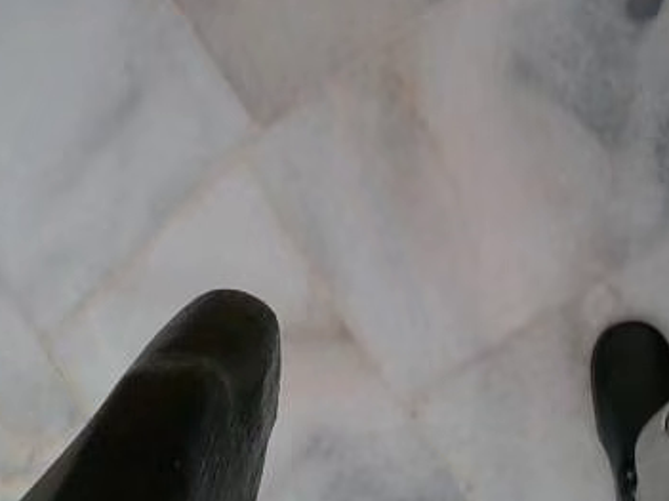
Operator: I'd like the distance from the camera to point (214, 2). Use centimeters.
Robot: 71 cm
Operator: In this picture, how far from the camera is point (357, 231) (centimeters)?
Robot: 66 cm
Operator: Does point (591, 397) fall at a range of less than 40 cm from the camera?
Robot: Nope
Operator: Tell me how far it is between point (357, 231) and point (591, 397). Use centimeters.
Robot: 24 cm
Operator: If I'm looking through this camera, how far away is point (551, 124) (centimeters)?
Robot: 62 cm
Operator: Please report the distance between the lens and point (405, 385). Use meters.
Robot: 0.64 m
